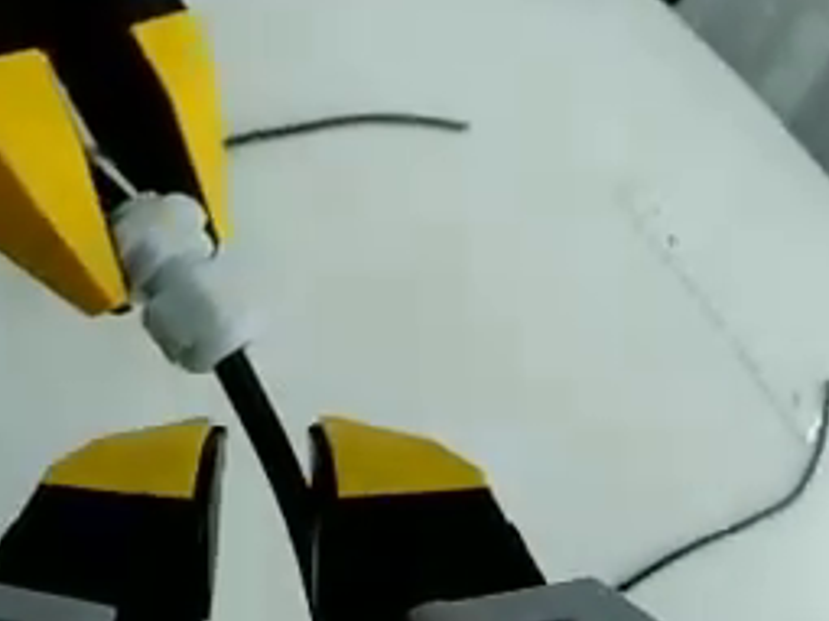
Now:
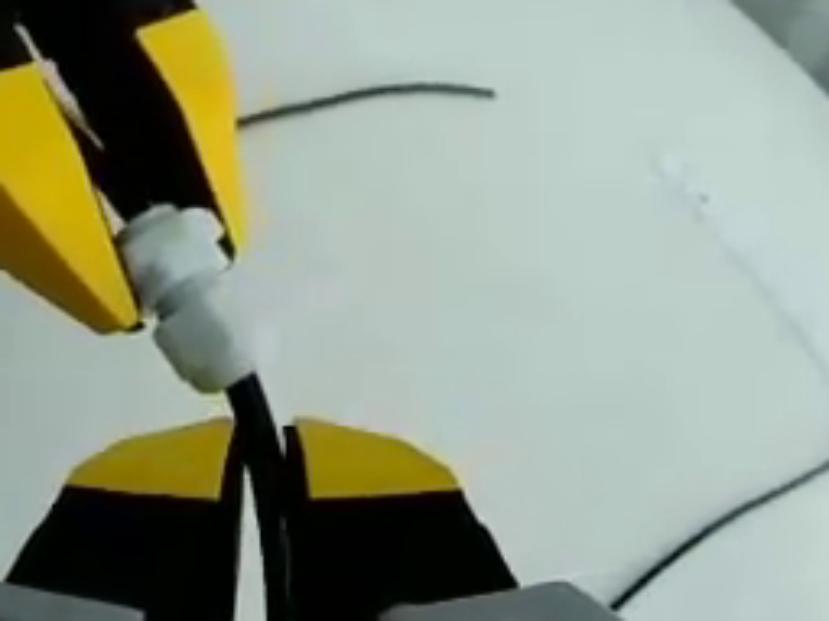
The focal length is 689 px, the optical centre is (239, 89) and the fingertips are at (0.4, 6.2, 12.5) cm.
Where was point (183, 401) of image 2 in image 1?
[155, 407]
